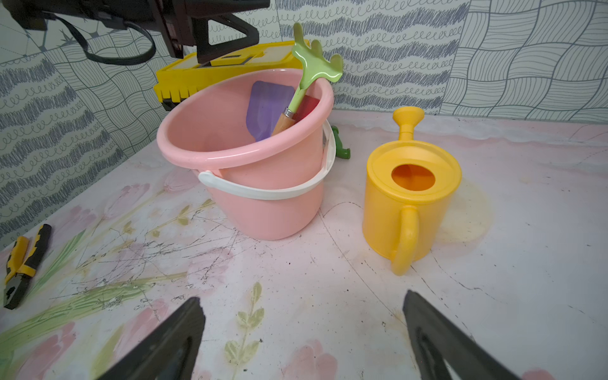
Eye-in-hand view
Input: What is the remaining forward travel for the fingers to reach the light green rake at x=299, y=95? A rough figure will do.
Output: 24 cm.
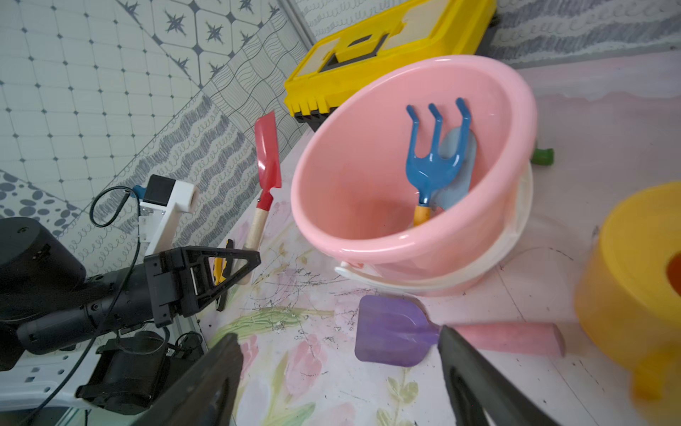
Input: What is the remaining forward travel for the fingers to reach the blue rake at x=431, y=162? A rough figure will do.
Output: 21 cm.
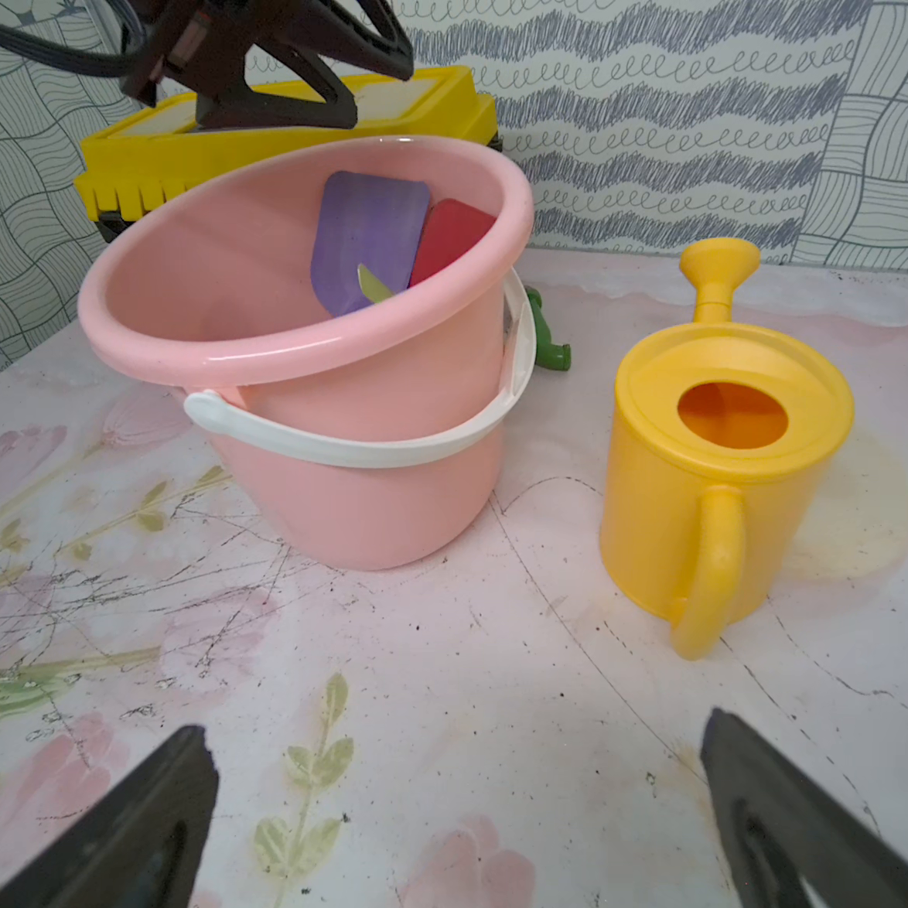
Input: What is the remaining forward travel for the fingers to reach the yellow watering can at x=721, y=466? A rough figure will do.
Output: 12 cm.
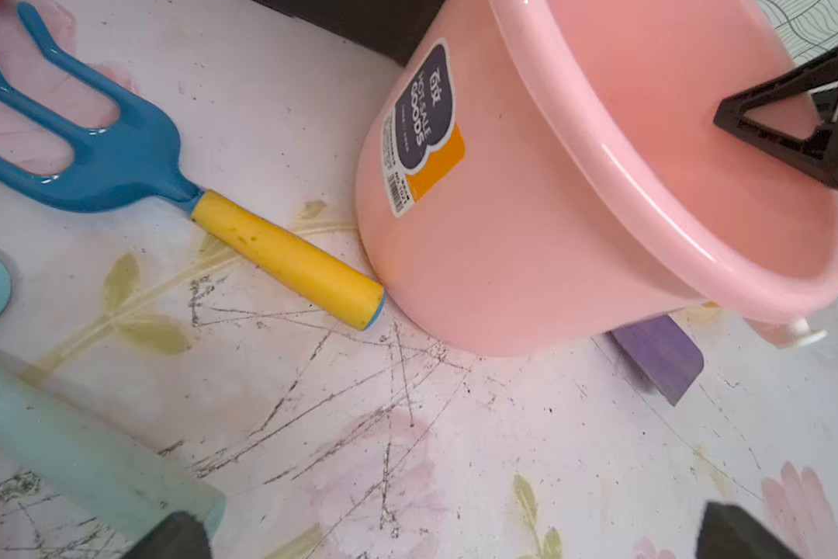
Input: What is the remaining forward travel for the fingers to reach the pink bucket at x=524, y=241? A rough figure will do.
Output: 12 cm.
